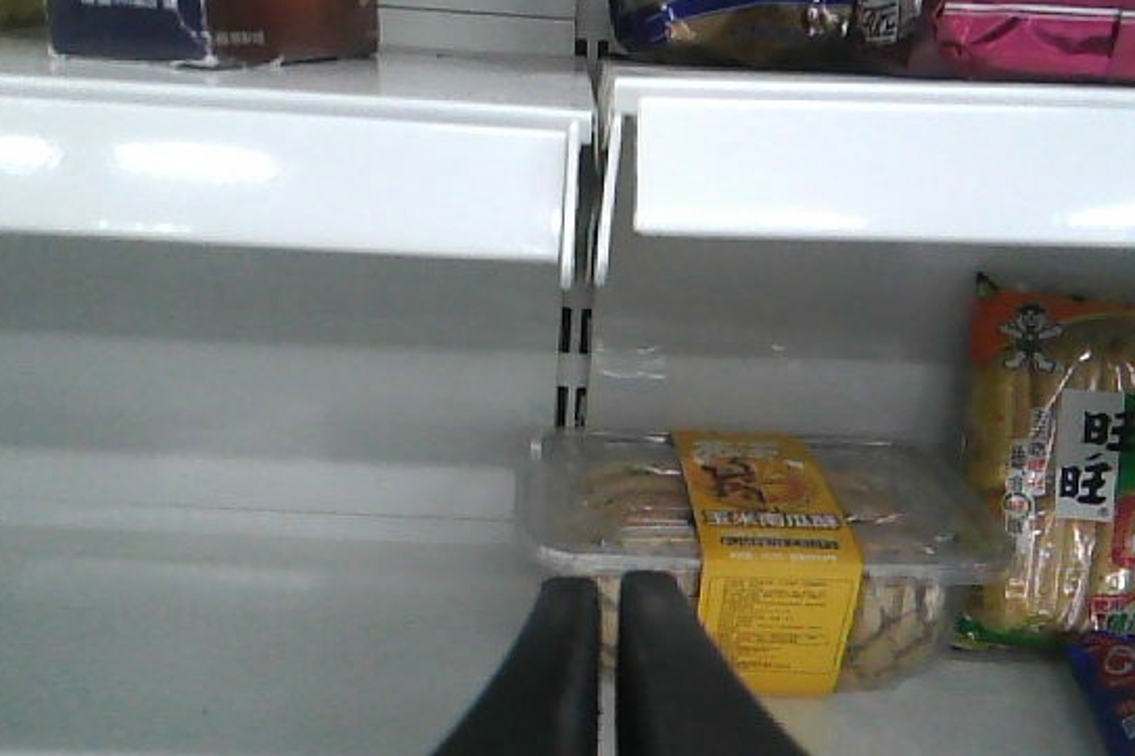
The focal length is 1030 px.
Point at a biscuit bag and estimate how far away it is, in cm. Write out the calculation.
Pixel: (1071, 437)
Opposite edges: (1062, 635), (1096, 302)
Apparent size = √((1096 - 1062)² + (635 - 302)²) = 335 px
Physical size ≈ 18.0 cm
Depth = focal length · physical size / apparent size = 1030 · 18.0 / 335 = 55.3 cm
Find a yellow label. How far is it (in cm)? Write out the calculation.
Pixel: (782, 567)
Opposite edges: (703, 569), (858, 547)
Apparent size = √((858 - 703)² + (569 - 547)²) = 157 px
Physical size ≈ 7.5 cm
Depth = focal length · physical size / apparent size = 1030 · 7.5 / 157 = 49.2 cm
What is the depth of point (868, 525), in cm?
50.7
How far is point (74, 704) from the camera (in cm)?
48.9
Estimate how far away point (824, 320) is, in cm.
59.3
